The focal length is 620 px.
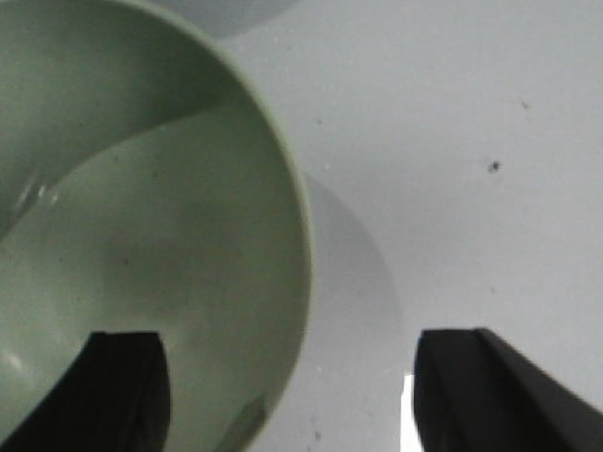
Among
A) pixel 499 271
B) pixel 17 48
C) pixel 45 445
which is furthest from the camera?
pixel 499 271

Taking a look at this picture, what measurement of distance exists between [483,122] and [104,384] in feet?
0.506

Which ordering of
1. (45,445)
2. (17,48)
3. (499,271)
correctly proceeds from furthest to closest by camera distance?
(499,271) → (17,48) → (45,445)

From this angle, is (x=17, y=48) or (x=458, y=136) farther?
(x=458, y=136)

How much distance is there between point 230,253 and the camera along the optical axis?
0.686 feet

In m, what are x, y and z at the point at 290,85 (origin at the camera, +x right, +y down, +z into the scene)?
(-0.004, -0.047, 0.207)

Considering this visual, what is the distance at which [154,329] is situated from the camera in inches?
8.32

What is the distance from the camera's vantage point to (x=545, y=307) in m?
0.201

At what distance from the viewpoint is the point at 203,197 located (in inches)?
8.25

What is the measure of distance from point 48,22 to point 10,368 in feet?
0.374

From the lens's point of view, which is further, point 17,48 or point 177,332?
point 177,332

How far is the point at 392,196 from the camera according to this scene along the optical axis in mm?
205

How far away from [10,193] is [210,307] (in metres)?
0.078

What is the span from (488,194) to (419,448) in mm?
85

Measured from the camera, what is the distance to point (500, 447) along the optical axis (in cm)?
7.9

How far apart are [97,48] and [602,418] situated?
6.58 inches

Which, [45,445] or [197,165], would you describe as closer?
[45,445]

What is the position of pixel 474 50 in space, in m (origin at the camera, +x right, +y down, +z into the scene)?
(0.056, -0.058, 0.205)

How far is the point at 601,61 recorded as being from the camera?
20.2 centimetres

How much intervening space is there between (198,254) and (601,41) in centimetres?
14.8

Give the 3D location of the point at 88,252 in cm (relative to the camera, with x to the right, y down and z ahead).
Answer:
(-7.3, 0.9, 21.3)

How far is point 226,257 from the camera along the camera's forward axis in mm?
209

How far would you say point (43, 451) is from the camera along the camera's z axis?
77 mm
